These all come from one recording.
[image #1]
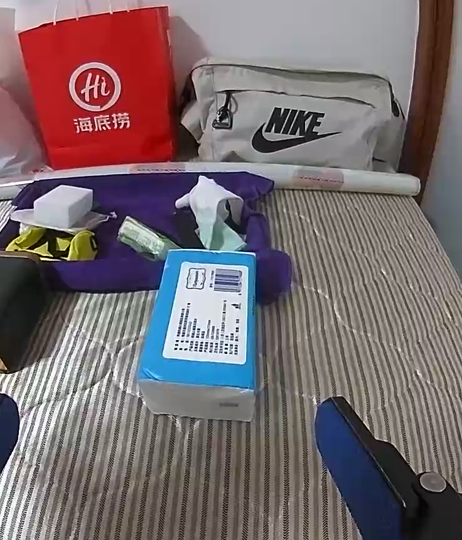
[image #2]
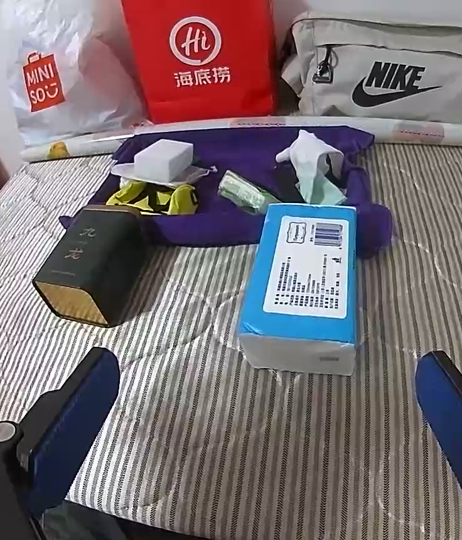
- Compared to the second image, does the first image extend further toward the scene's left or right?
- Right
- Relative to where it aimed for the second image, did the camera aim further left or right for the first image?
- Right
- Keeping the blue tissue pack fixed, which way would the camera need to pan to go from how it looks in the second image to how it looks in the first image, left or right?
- Right
